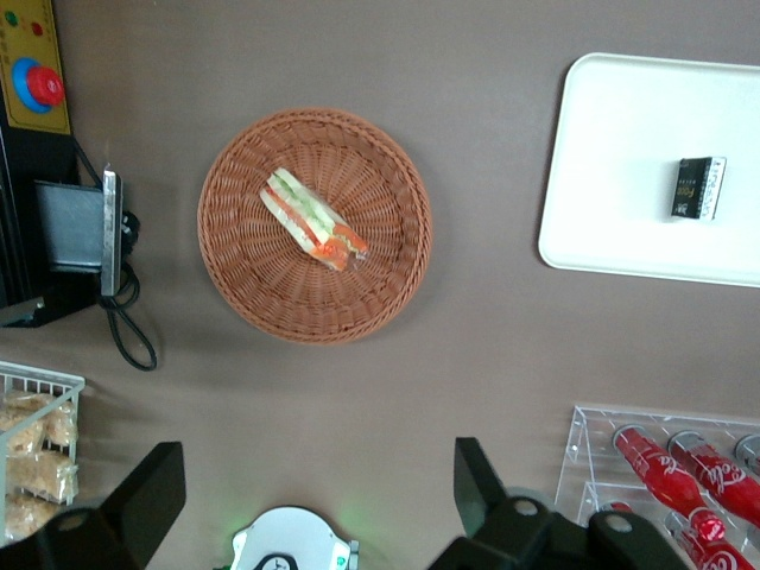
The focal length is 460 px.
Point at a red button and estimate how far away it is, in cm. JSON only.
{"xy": [37, 83], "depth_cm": 53.6}
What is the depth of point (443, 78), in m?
0.577
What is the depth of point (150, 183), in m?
0.624
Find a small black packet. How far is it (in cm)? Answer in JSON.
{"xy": [697, 188], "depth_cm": 55.1}
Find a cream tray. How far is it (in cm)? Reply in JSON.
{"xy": [618, 178], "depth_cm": 59.5}
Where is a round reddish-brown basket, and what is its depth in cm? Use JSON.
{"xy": [255, 297], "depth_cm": 62.1}
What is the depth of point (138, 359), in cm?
68.7
